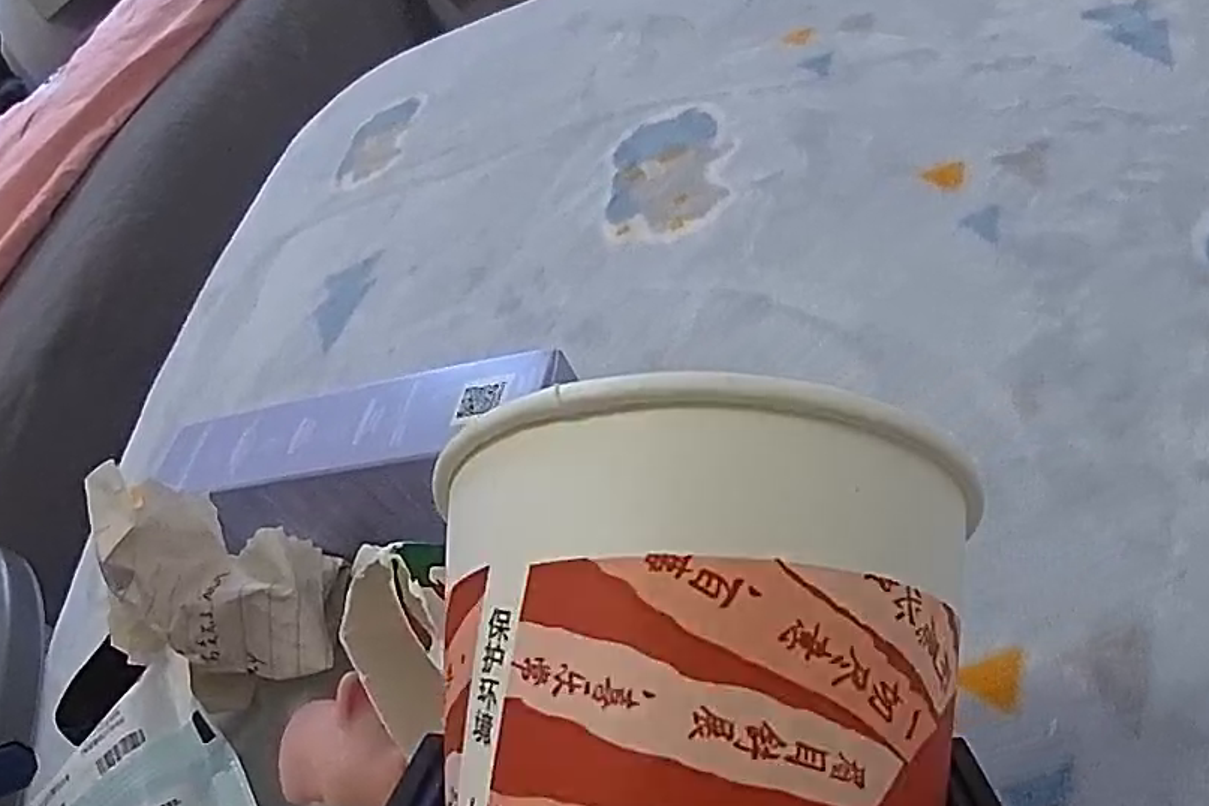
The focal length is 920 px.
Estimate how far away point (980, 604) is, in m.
0.196
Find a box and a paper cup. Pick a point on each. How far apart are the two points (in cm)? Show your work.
Box: pixel (339, 469), depth ≈ 23.0 cm
Paper cup: pixel (697, 577), depth ≈ 8.7 cm
Difference across the image ≈ 9.6 cm
Depth difference = 23.0 - 8.7 = 14.3 cm
Total distance = √(difference across the image² + depth difference²) = √(9.6² + 14.3²) = 17.2 cm
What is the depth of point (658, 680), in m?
0.084
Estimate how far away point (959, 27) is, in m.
0.328
